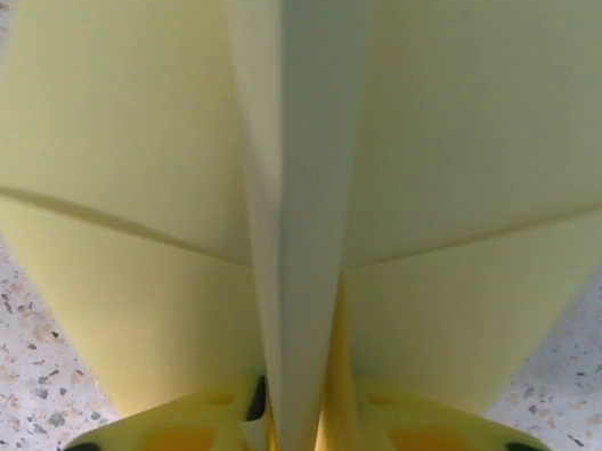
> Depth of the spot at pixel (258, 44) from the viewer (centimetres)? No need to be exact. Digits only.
7
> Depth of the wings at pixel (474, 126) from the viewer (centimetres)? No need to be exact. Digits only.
8
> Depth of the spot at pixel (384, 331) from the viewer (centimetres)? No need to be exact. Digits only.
8
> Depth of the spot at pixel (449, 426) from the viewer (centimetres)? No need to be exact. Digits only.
7
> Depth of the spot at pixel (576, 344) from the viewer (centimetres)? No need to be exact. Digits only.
9
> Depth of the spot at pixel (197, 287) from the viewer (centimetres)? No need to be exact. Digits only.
8
